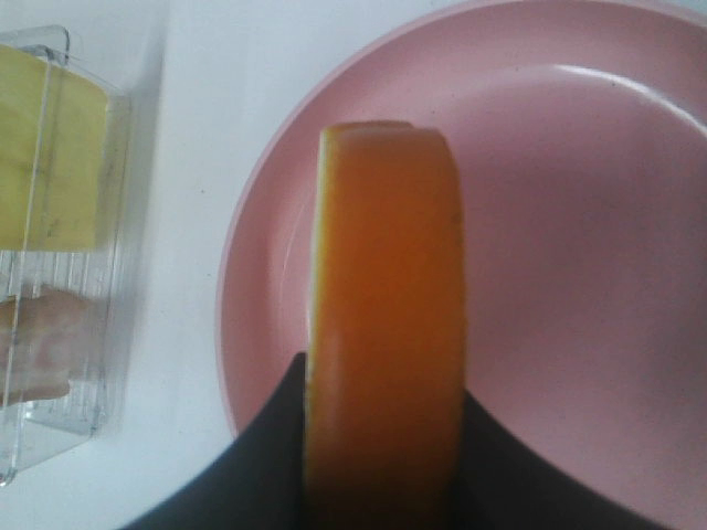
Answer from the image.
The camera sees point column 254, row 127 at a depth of 24.9 cm.
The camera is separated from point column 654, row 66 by 17.4 cm.
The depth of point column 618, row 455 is 17.5 cm.
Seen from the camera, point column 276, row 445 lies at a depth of 8.1 cm.
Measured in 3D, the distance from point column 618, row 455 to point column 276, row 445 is 13.8 cm.
